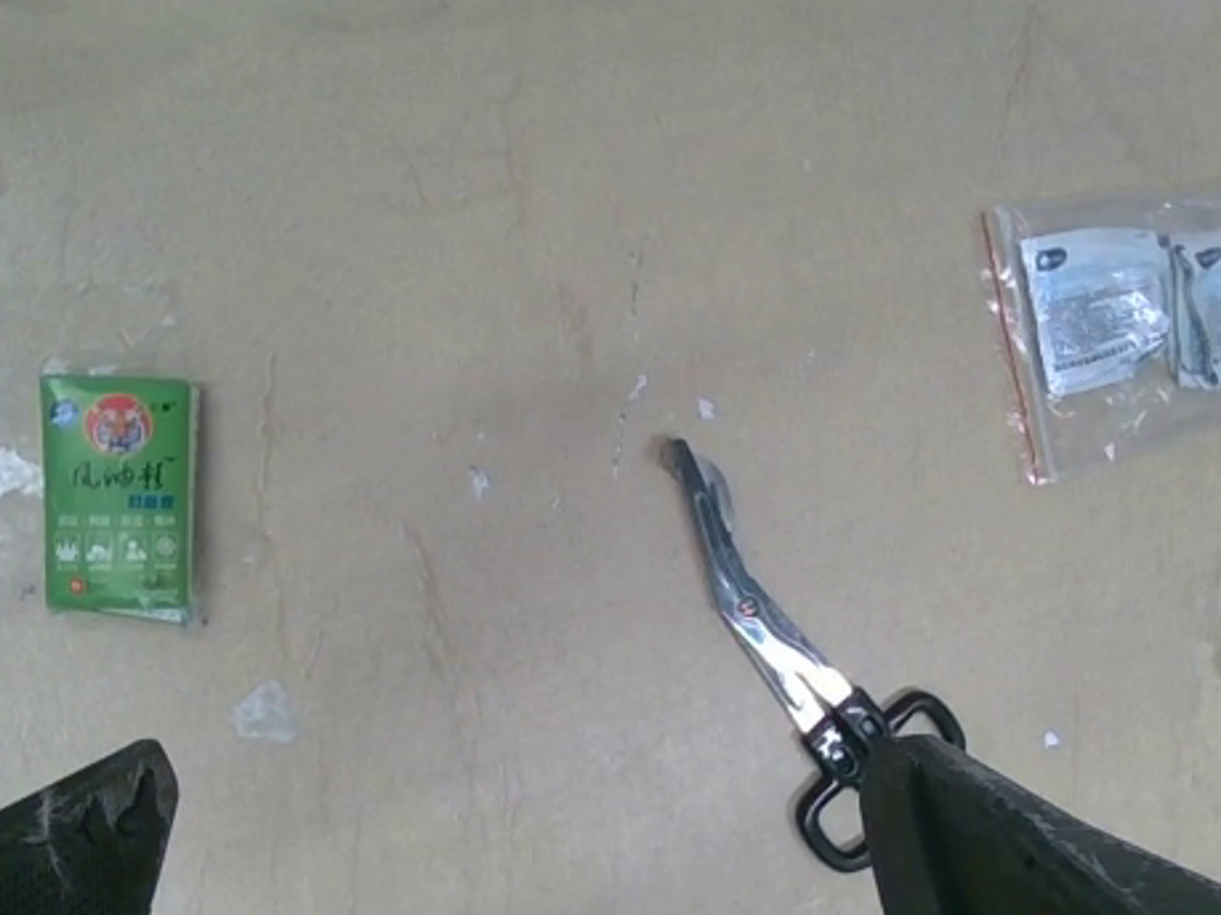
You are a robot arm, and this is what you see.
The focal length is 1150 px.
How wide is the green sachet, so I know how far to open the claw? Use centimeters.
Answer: 3.4
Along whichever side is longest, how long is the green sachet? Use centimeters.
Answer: 5.7
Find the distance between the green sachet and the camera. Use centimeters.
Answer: 27.3
